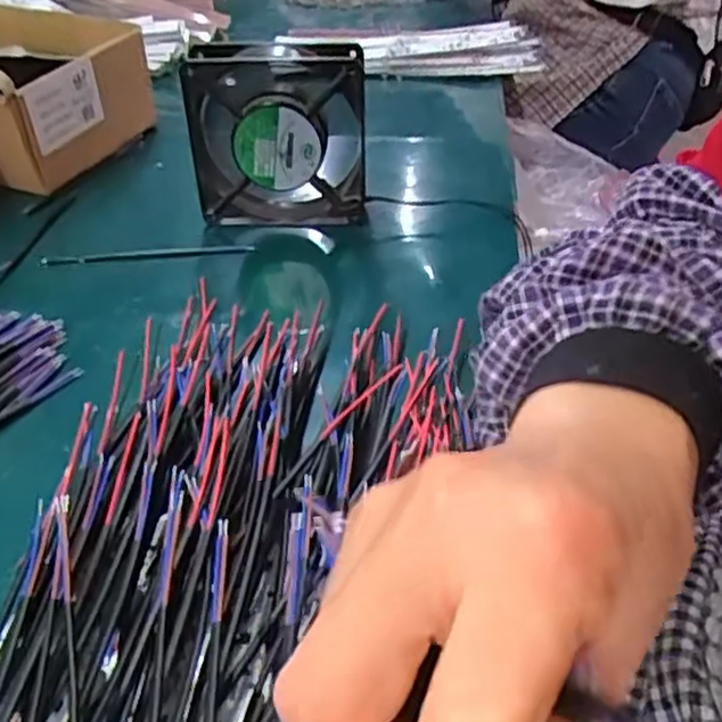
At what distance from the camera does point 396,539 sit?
0.156 meters

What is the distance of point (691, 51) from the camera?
1077 millimetres

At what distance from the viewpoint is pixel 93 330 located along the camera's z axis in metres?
0.455

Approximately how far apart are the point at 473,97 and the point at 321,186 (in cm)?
32.8

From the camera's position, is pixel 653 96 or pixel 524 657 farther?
pixel 653 96

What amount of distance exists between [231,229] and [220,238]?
0.037ft

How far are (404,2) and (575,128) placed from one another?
311 millimetres

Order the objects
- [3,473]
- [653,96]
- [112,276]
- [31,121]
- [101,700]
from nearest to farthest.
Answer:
[101,700] < [3,473] < [112,276] < [31,121] < [653,96]

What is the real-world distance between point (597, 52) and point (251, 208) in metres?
0.740

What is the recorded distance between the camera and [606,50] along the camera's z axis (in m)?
1.070

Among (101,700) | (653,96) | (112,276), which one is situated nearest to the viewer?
(101,700)

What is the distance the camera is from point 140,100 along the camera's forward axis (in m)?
0.660

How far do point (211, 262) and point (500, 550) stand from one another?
413 mm

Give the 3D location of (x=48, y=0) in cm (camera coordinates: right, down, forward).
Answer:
(-36.3, -41.9, 87.9)

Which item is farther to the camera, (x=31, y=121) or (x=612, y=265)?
(x=31, y=121)

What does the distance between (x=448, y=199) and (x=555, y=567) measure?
451 millimetres

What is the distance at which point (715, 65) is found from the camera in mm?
1123

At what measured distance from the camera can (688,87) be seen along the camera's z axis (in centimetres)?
110.9

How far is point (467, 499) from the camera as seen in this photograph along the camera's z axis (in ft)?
0.503

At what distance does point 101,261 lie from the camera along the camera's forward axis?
52.0cm

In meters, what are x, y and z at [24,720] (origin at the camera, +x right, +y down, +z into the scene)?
(-0.115, 0.122, 0.258)

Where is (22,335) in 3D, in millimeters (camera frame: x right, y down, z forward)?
(-196, -15, 438)

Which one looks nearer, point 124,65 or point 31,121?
point 31,121
